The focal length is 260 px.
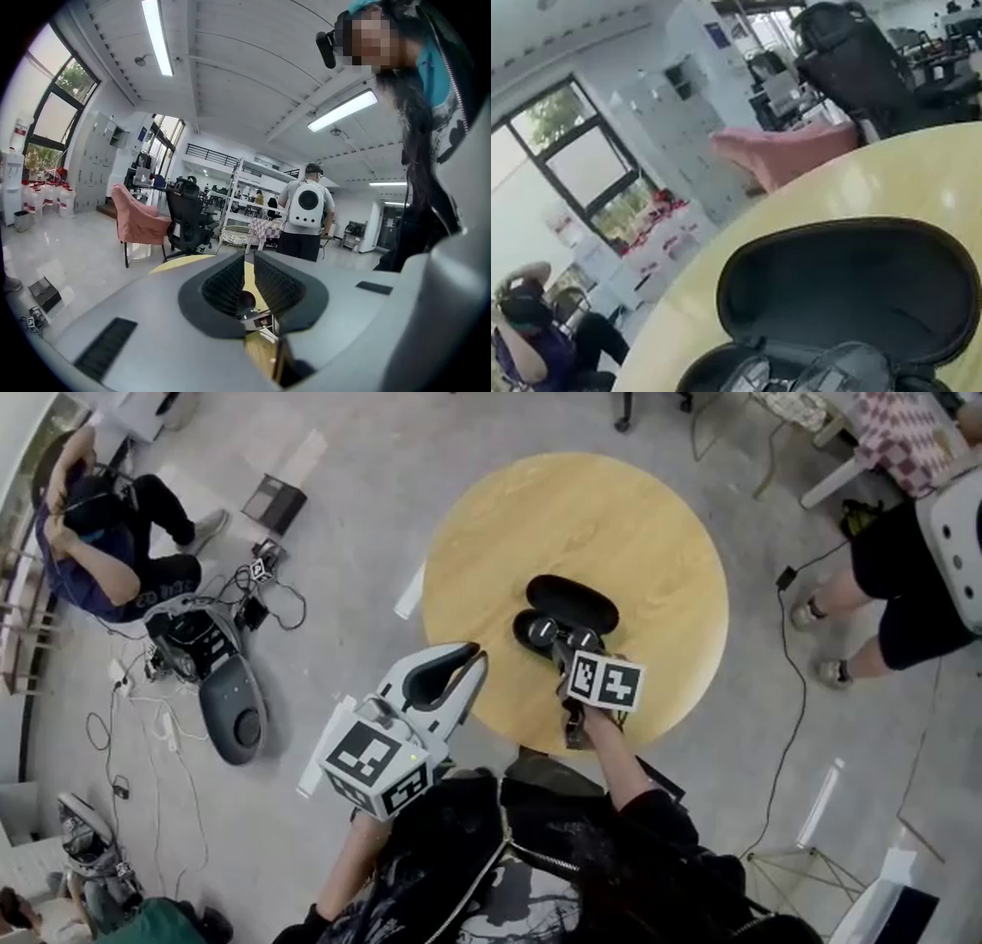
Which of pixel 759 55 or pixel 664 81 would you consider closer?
pixel 664 81

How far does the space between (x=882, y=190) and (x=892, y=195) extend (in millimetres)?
21

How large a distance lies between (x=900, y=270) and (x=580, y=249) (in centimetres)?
274.2

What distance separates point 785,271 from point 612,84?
3581 millimetres

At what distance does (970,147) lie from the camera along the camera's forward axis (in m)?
0.224

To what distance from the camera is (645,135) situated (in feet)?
9.261

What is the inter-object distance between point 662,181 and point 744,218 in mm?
2961

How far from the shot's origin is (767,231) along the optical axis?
0.331 m

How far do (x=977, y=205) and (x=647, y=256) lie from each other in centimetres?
279.0

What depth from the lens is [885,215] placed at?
8.42 inches

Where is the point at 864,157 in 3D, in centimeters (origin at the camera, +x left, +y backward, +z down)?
(-18.1, -35.6, -6.4)

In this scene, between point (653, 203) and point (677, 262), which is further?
point (653, 203)

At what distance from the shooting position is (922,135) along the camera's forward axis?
1.020ft

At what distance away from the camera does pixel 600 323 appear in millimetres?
1390

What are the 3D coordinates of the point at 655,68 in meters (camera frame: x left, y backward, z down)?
(0.891, -2.897, -1.399)

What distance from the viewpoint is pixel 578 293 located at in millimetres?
2482

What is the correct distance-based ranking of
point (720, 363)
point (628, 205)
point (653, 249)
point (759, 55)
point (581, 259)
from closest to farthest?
point (720, 363) < point (581, 259) < point (653, 249) < point (628, 205) < point (759, 55)

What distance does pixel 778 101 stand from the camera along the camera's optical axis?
3701mm

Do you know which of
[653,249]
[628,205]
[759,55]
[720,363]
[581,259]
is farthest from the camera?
[759,55]

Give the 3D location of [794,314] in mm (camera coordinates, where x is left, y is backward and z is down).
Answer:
(-33, -142, 71)

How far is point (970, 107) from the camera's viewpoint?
2.928 feet

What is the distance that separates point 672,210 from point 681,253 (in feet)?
1.679

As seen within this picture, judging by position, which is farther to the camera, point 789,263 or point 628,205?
point 628,205
